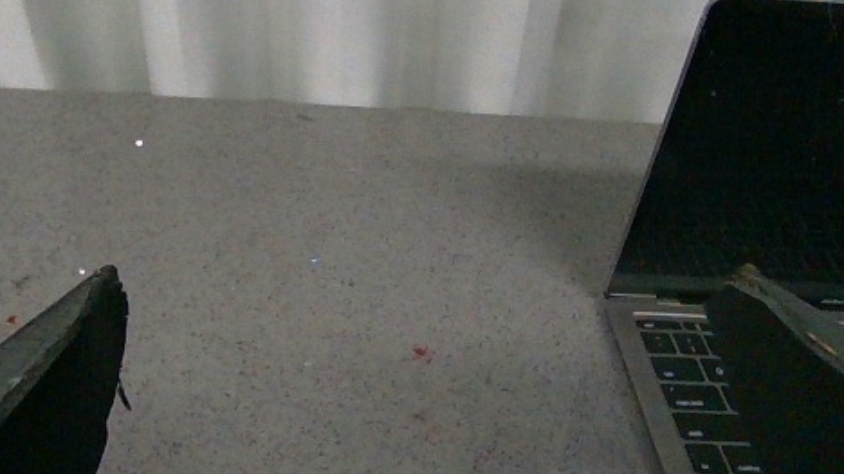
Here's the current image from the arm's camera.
At what distance from the camera does the laptop at [790, 168] appear? Report lengths in centimetres.
37.9 centimeters
Exercise: find the lateral displacement from the fingertips to the laptop at [790, 168]. Report lengths in centimetres.
22.3 centimeters right
